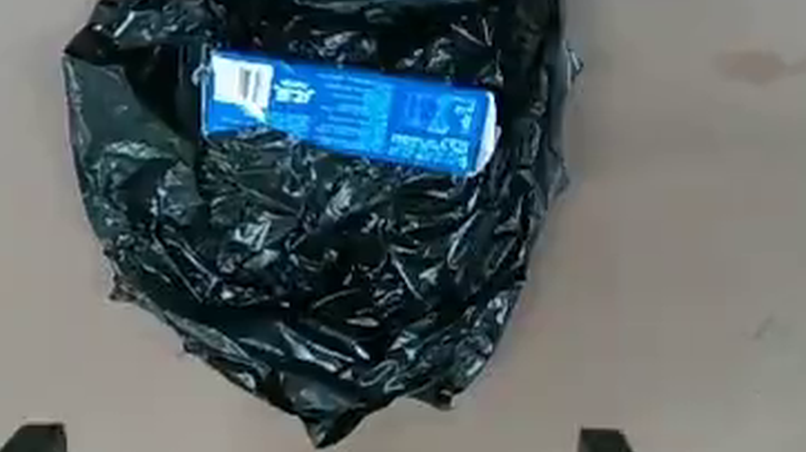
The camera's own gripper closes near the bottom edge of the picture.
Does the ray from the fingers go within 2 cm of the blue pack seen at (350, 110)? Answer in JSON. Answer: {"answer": false}
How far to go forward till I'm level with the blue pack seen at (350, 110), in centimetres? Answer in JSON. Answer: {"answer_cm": 39}
